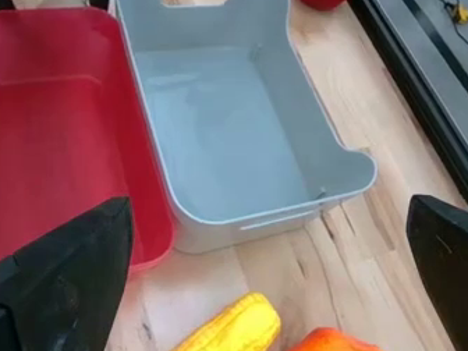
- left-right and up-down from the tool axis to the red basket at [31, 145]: 15 centimeters to the left and 6 centimeters down
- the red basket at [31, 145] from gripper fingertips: 26 centimeters
